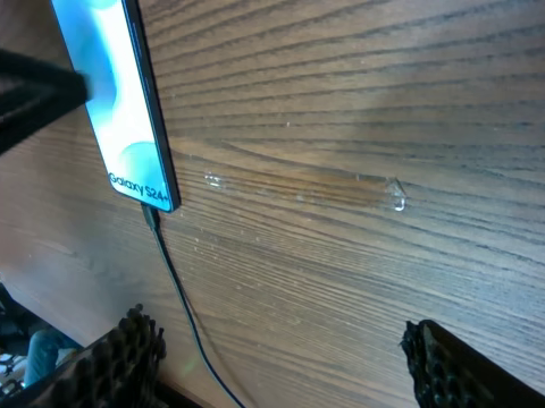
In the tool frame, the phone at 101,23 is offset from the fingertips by 112 mm left, 78 mm up and 165 mm forward.
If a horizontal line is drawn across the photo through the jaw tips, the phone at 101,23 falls above it.
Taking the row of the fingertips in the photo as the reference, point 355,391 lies below it.
